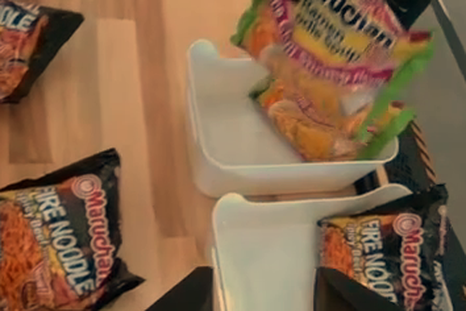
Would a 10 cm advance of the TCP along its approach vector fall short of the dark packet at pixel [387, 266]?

yes

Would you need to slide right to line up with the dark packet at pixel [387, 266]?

yes

